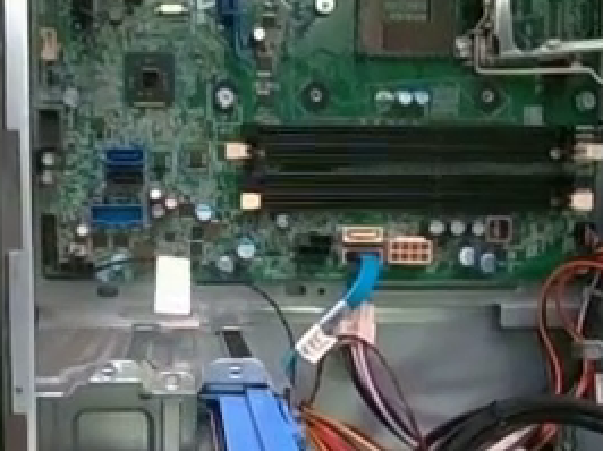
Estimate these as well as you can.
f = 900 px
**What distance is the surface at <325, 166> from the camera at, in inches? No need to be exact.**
The surface at <325, 166> is at a depth of 15 in.

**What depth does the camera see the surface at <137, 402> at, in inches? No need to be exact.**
From the lens, the surface at <137, 402> is about 16 in away.

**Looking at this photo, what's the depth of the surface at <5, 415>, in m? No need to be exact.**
The z-distance from the camera to the surface at <5, 415> is 0.23 m.

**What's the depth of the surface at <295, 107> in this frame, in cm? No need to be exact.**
The estimated depth of the surface at <295, 107> from the camera is 39 cm.

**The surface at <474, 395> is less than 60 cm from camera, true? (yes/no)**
yes

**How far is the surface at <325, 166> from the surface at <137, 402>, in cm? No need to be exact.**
The segment joining the surface at <325, 166> and the surface at <137, 402> has a length of 13 cm.

